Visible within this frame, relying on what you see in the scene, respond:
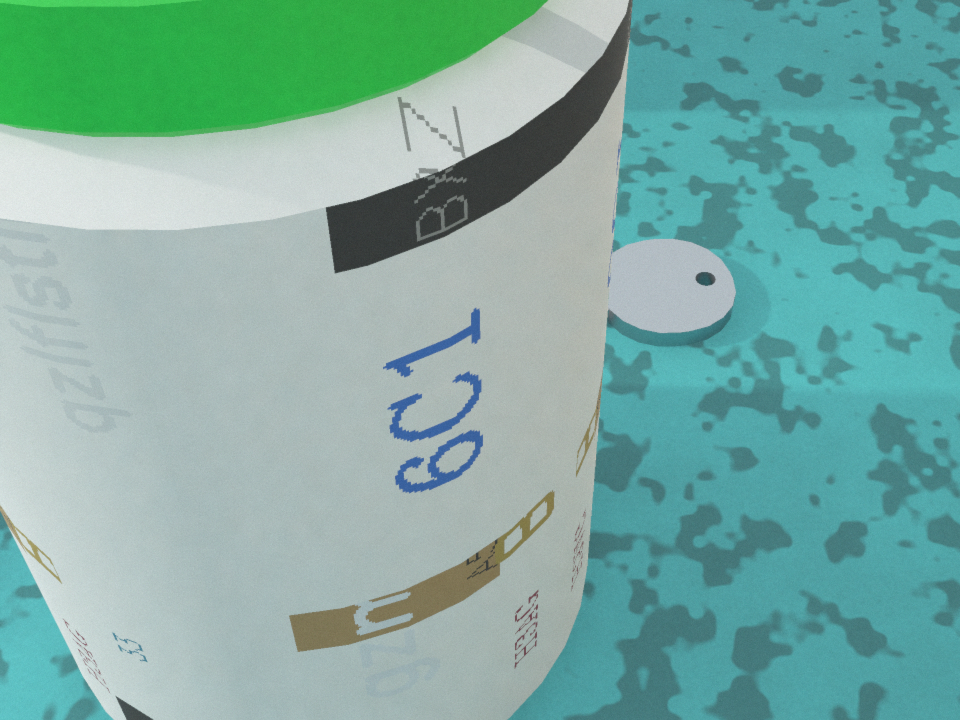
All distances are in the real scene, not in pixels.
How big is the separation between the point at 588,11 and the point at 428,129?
0.89 inches

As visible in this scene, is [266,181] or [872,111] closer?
[266,181]

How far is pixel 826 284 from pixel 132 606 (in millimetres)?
160

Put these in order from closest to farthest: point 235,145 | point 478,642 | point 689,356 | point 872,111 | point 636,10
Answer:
point 235,145 < point 478,642 < point 689,356 < point 872,111 < point 636,10

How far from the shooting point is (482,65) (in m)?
0.108

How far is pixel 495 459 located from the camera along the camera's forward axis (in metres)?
0.139

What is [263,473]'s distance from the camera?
0.125 m

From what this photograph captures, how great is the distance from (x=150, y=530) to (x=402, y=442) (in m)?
0.029

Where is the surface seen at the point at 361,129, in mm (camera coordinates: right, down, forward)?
(-10, -19, 103)

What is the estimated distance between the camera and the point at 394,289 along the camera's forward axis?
4.41 inches

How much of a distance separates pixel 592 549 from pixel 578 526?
39 millimetres

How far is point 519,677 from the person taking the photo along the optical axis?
18.0cm

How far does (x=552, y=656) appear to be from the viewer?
18.9 cm

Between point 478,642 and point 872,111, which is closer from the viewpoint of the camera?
point 478,642

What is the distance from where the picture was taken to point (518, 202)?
11.5cm

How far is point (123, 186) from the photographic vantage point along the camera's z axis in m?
0.101

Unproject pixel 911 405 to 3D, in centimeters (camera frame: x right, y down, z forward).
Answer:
(7.9, 0.8, 23.3)
